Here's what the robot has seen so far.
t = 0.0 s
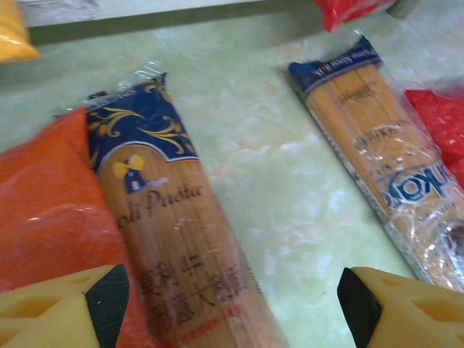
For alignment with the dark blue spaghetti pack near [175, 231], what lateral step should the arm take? 3.3 cm left
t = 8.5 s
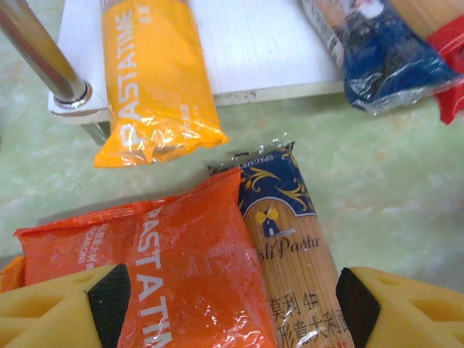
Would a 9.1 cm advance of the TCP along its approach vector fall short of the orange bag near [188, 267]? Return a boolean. false
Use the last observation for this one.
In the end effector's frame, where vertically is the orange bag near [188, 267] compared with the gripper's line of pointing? 6.6 cm down
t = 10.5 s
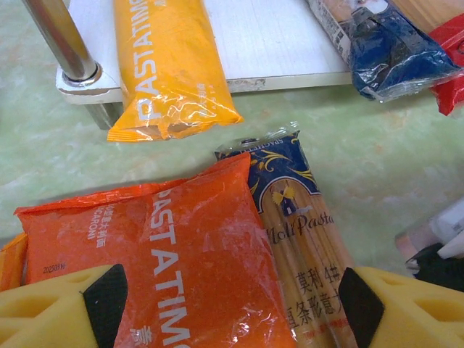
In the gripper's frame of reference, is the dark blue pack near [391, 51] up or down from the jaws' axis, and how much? 4.9 cm up
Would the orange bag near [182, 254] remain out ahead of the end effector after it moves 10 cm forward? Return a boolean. false
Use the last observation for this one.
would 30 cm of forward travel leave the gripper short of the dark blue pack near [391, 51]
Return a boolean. false
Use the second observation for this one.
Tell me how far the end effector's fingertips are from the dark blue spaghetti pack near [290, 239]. around 12.5 cm
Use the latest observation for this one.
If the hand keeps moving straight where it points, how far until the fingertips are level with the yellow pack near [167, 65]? around 13.6 cm
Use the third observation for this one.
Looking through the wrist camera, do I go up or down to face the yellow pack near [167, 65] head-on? up
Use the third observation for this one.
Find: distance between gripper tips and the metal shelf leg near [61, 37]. around 19.7 cm
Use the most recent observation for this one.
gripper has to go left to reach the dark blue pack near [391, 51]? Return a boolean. false
